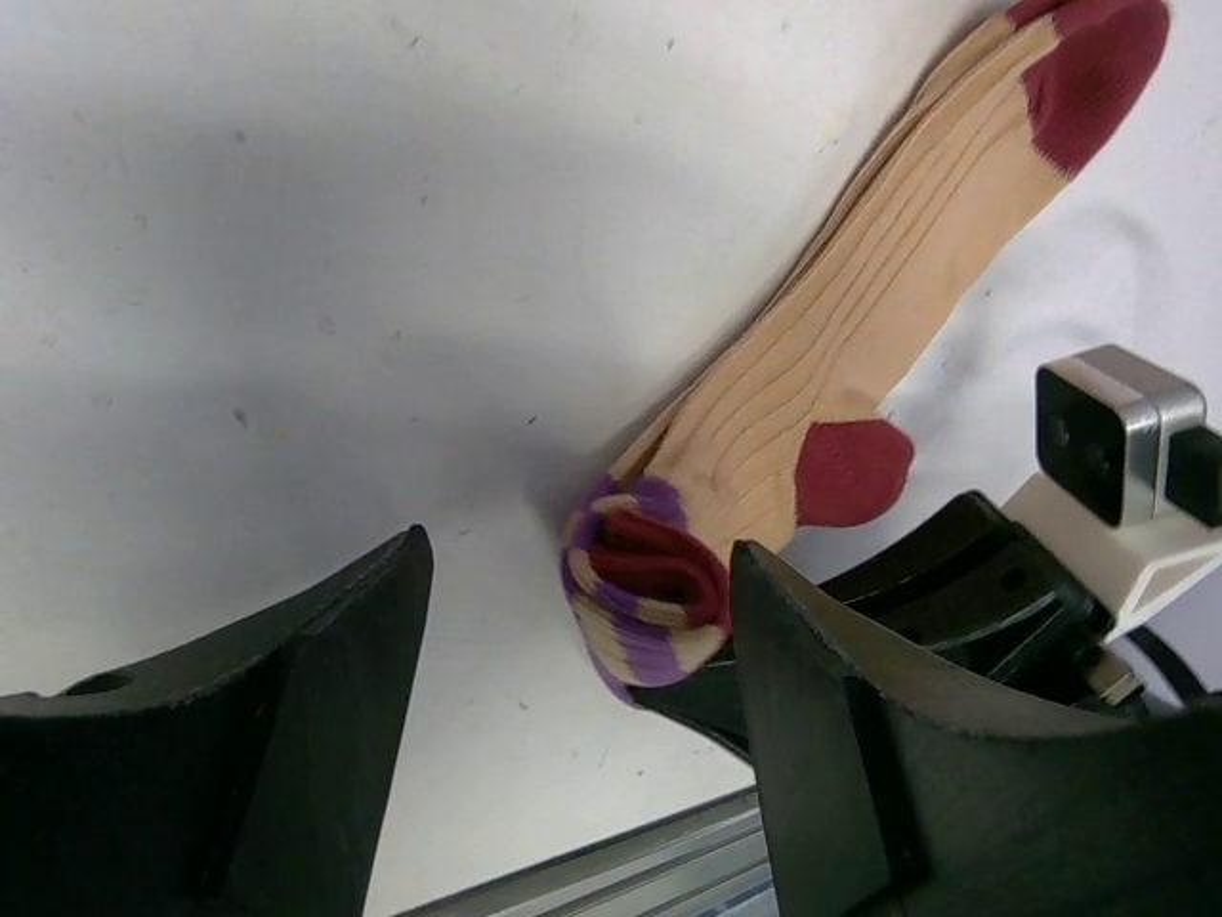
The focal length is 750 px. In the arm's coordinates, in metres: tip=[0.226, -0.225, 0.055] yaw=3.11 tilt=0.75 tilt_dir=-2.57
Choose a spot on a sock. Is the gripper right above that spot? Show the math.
Sock: pixel (774, 444)
Going straight down, the gripper lands at: (473, 466)
Gap right in the picture ≈ 0.094 m
Gap up in the picture ≈ -0.016 m, ignoring height (the point only appears above the landing spot because of the viewpoint)
Picture right, in the arm's axes = (cos(yaw), sin(yaw)) = (cos(3.11), sin(3.11)) = (-1.000, 0.032)
Picture up, in the arm's axes = (-sin(yaw), cos(yaw)) = (-0.032, -1.000)
Move = gap right × picture right + gap up × picture up = 0.094 × (-1.000, 0.032) + (-0.016) × (-0.032, -1.000) = (-0.093, 0.019) m
Goal = tip + move = (0.226, -0.225) + (-0.093, 0.019) = (0.133, -0.206) m
Distance to move = √((-0.093)² + 0.019²) = 0.095 m
Lined up (within 0.02 m)? 0.095 ≥ 0.02, so no
